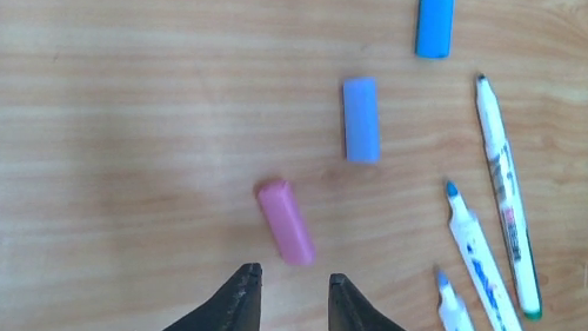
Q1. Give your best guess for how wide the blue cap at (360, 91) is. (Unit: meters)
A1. 0.012 m

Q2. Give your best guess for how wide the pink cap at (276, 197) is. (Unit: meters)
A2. 0.012 m

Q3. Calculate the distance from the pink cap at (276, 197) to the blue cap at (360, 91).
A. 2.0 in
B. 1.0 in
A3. A.

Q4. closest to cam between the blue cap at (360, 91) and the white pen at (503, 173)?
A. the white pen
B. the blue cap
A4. B.

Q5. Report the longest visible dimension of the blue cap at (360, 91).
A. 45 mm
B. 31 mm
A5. B.

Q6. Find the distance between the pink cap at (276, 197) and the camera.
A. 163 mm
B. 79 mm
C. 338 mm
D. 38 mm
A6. A.

